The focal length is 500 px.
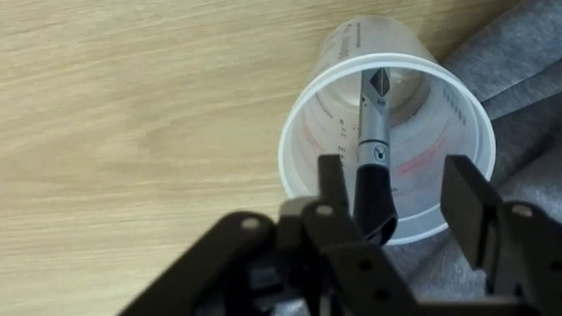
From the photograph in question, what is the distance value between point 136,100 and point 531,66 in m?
0.24

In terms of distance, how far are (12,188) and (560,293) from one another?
383 mm

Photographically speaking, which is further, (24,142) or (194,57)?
(24,142)

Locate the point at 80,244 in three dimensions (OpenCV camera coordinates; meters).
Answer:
(-0.158, 0.068, 0.403)

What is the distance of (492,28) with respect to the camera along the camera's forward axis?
267 mm

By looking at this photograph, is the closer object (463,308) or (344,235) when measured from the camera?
(463,308)

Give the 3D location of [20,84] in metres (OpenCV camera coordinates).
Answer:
(-0.172, -0.049, 0.333)

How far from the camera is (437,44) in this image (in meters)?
0.29

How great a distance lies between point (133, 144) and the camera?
351 mm

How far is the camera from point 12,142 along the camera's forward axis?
1.176 ft

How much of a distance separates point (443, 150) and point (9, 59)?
0.28 metres

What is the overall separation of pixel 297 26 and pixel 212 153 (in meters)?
0.11

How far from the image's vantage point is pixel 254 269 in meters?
0.12

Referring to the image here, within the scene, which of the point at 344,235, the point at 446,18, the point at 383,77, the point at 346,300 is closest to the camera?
the point at 346,300

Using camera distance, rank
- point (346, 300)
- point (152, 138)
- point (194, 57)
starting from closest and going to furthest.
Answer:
point (346, 300) < point (194, 57) < point (152, 138)

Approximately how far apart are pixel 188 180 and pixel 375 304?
0.29 m

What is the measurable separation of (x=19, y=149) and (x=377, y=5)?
0.875 feet

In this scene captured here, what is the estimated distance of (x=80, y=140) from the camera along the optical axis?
352 millimetres

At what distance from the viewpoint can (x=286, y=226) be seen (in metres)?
0.13

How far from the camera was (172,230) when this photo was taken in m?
0.39

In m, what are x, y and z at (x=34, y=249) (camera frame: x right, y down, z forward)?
(-0.196, 0.073, 0.410)

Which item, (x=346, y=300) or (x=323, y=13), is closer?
(x=346, y=300)

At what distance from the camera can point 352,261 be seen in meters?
0.10
